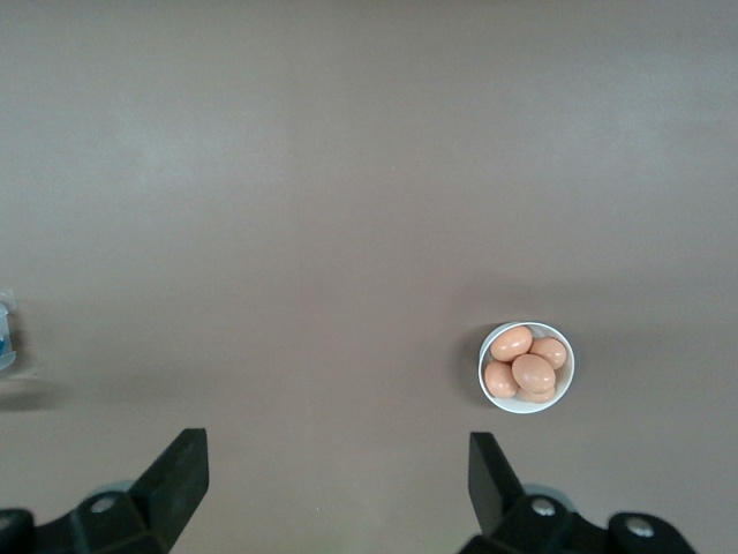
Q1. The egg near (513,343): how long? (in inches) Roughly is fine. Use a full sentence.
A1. In the real world, the longest dimension of the egg near (513,343) is about 2 inches.

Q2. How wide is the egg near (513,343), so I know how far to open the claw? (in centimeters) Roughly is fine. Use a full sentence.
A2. The breadth of the egg near (513,343) is about 3 centimeters.

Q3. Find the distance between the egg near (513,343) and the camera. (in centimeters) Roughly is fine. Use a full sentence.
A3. The egg near (513,343) lies at roughly 54 centimeters from the camera.

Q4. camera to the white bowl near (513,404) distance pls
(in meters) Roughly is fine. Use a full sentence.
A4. The estimated depth of the white bowl near (513,404) from the camera is 0.55 meters.

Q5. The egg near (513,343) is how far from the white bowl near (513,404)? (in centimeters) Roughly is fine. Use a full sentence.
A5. The straight-line distance between the white bowl near (513,404) and the egg near (513,343) is 8 centimeters.

